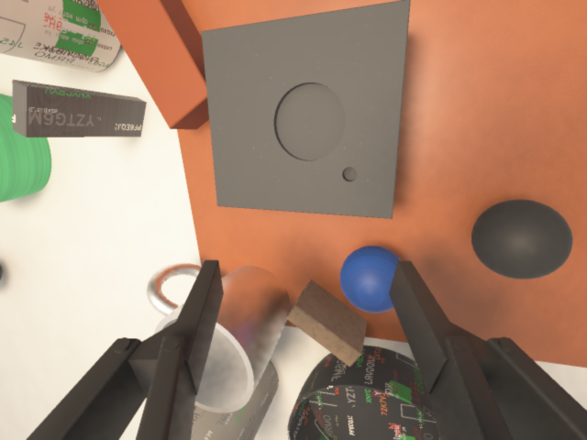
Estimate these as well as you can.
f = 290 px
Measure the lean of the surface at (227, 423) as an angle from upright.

0°

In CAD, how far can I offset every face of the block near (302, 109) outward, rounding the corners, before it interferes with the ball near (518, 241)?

4.5 centimetres

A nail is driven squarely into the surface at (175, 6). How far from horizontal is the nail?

0°

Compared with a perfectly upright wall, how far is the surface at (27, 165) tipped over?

6°

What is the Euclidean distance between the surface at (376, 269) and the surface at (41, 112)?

21.9 centimetres

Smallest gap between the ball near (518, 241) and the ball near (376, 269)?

3.9 centimetres

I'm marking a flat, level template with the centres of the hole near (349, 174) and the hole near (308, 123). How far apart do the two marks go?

3.5 centimetres

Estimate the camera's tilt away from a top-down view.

25°

